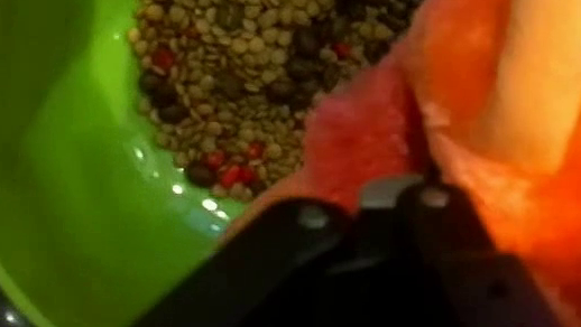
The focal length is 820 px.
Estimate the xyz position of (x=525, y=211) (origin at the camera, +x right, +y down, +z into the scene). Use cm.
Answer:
(3.8, 0.8, 13.0)

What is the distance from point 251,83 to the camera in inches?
11.10

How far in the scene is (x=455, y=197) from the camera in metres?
0.129

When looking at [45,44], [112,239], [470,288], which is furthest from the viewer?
[112,239]

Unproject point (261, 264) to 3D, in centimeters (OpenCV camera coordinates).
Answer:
(-0.4, 1.3, 11.2)

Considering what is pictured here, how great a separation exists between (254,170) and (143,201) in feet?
0.124

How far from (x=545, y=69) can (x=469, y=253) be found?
0.033 metres

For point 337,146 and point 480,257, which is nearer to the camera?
point 480,257

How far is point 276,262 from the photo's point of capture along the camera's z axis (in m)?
0.113

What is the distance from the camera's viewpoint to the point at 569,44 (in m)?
0.117

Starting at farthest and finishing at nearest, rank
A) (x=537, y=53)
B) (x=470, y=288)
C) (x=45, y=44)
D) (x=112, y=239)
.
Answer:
(x=112, y=239)
(x=45, y=44)
(x=537, y=53)
(x=470, y=288)

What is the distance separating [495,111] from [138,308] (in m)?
0.162

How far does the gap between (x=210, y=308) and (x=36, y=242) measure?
0.146 m

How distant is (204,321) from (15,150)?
150mm

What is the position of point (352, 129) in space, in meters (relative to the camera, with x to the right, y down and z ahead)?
(0.012, -0.006, 0.153)

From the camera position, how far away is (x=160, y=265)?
27.6 centimetres

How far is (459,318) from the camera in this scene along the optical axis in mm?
92

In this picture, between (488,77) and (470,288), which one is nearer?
(470,288)

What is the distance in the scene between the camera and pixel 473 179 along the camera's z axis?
0.430 feet

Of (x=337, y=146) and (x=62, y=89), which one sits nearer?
(x=337, y=146)

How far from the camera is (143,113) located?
28.4 cm

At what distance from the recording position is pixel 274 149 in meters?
0.288

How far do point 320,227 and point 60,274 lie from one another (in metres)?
0.141
